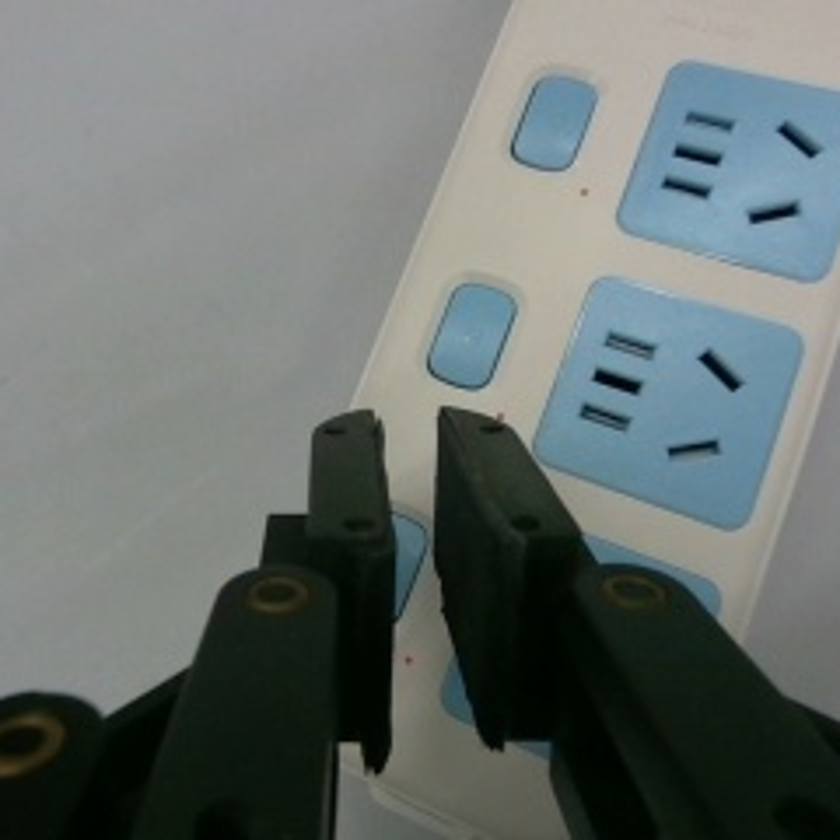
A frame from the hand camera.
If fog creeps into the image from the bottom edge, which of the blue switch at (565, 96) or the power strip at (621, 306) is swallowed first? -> the power strip
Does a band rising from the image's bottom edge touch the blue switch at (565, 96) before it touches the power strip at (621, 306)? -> no
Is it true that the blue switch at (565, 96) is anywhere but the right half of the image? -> no
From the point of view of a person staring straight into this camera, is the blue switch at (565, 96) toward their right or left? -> left
